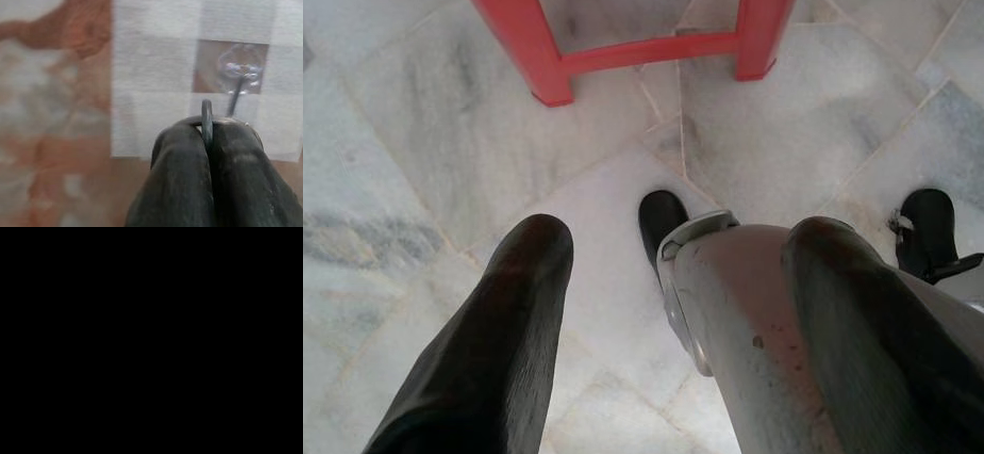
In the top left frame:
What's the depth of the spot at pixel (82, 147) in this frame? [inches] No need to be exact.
I'd estimate 5 inches.

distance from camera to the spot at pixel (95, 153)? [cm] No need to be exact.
Looks like 14 centimetres.

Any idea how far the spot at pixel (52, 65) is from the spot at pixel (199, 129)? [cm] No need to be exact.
About 6 centimetres, straight-line.

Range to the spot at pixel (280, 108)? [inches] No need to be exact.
Somewhere near 6 inches.

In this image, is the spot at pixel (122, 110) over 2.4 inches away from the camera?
yes

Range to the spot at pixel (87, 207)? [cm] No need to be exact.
15 centimetres, roughly.

